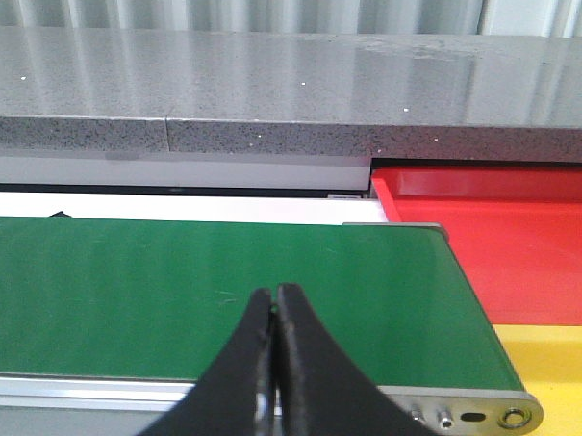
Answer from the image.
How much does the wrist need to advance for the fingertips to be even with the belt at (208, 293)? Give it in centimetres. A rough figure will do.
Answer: Roughly 15 centimetres.
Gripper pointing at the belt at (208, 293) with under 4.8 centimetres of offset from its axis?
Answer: No.
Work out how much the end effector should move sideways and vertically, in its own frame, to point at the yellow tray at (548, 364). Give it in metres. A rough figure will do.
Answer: Shift 0.18 metres right and 0.14 metres down.
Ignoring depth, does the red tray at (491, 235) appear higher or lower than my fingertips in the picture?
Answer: The red tray at (491, 235) is higher in the picture.
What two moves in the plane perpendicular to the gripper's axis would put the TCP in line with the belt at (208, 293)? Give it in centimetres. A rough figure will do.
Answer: You'd move 4 centimetres left and 9 centimetres down.
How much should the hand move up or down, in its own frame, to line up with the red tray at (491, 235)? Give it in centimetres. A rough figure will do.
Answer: You'd move 14 centimetres down.
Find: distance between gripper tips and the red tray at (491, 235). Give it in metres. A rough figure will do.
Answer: approx 0.42 metres
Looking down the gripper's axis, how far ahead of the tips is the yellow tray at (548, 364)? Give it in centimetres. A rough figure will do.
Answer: Something like 16 centimetres.
